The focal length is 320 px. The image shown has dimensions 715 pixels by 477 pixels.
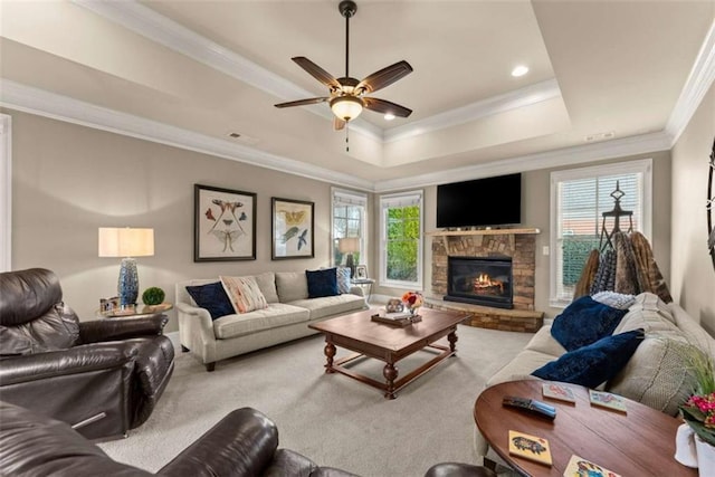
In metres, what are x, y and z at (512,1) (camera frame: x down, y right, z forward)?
(-1.85, 1.21, 2.46)

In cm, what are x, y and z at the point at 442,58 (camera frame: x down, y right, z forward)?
(-183, 87, 321)

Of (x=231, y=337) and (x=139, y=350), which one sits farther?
(x=231, y=337)

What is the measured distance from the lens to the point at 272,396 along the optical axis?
8.70 feet

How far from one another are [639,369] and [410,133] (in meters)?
4.26

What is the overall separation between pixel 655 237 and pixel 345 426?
4427mm

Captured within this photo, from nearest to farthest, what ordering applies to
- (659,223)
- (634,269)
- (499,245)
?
(634,269) < (659,223) < (499,245)

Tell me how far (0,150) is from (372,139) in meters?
4.23

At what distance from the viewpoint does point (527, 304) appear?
15.9 feet

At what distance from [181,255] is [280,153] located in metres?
1.99

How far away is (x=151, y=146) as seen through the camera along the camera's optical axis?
12.0ft

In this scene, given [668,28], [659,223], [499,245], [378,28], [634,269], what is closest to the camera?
[668,28]

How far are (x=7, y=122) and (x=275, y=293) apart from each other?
3.12 meters

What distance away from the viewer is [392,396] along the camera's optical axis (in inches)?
103

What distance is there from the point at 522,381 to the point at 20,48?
384 centimetres

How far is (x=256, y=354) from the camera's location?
3.61 meters

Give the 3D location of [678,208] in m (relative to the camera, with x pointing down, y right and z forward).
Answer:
(-0.32, 3.45, 3.39)

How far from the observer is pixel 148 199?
3641 millimetres

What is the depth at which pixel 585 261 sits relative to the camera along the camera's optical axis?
408 centimetres

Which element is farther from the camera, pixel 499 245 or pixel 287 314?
pixel 499 245

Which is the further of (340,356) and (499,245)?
(499,245)

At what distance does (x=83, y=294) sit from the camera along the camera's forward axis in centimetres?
320

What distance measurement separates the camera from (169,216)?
3820 millimetres
